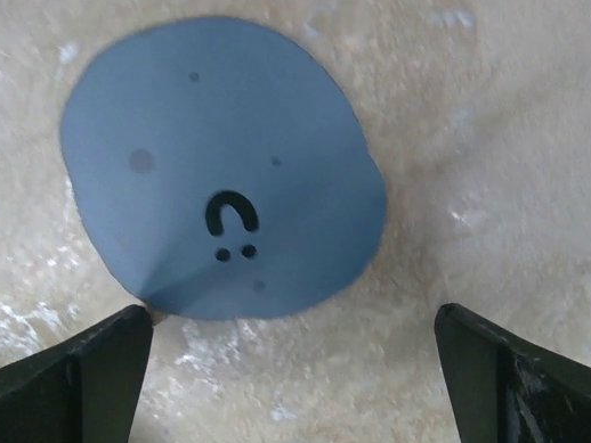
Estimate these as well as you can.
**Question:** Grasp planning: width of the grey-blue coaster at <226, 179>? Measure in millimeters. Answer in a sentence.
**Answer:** To fit around the grey-blue coaster at <226, 179>, the fingers should spread 82 mm.

